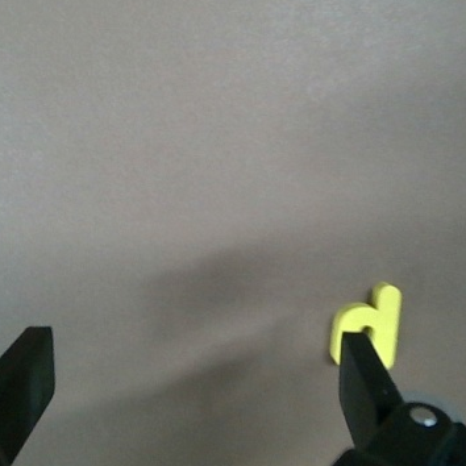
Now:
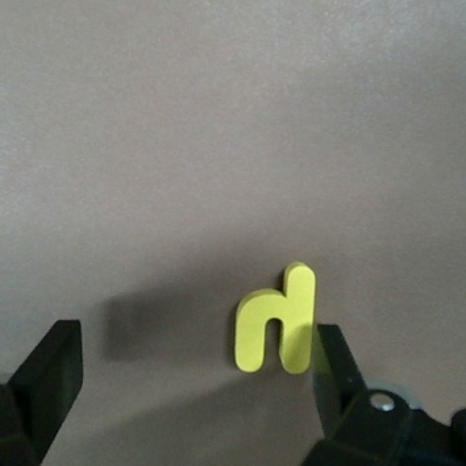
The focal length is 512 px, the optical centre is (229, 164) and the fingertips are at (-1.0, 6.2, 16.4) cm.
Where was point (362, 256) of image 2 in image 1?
[436, 278]
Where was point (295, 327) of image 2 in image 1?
[383, 333]
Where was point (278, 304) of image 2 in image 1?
[370, 315]
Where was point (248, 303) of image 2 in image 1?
[347, 313]
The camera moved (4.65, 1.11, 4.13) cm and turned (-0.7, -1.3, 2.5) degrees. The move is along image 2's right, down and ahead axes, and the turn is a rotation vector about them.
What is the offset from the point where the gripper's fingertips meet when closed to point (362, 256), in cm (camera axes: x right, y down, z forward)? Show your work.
Match in image 1: (436, 278)
Lens distortion: small
Corrected for the turn = (436, 278) rotated by (0.7, 1.3, -2.5) degrees = (454, 263)
Shift in x = 454 − 362 = 92 px
Pixels from centre = 454 − 229 = 225 px
Depth = (focal length × move right − pixels from centre × move ahead) / shift = (512 × 4.65 − 225 × 4.13) / 92 = (2380.8 − 929.25) / 92 = 1451.55 / 92 = 15.8 cm
Right of the camera = (x − centre x) × depth / focal length = (362 − 229) × 15.8 / 512 = 4.1 cm
Down from the camera = (y − centre y) × depth / focal length = (256 − 164) × 15.8 / 512 = 2.8 cm
Offset = (right, down, depth) − fingertips = (4.1, 2.8, 15.8) − (-1.0, 6.2, 16.4) = (5.1, -3.4, -0.6) cm
Is that point where the fingertips would close? no
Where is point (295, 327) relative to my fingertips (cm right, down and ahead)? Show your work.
Match in image 1: (383, 333)
Lens distortion: small
Corrected for the turn = (383, 333) rotated by (0.7, 1.3, -2.5) degrees = (402, 320)
Shift in x = 402 − 295 = 107 px
Pixels from centre = 402 − 229 = 173 px
Depth = (focal length × move right − pixels from centre × move ahead) / shift = (512 × 4.65 − 173 × 4.13) / 107 = (2380.8 − 714.49) / 107 = 1666.31 / 107 = 15.6 cm
Right of the camera = (x − centre x) × depth / focal length = (295 − 229) × 15.6 / 512 = 2.0 cm
Down from the camera = (y − centre y) × depth / focal length = (327 − 164) × 15.6 / 512 = 5.0 cm
Offset = (right, down, depth) − fingertips = (2.0, 5.0, 15.6) − (-1.0, 6.2, 16.4) = (3.0, -1.2, -0.8) cm
Is that point where the fingertips would close? maybe
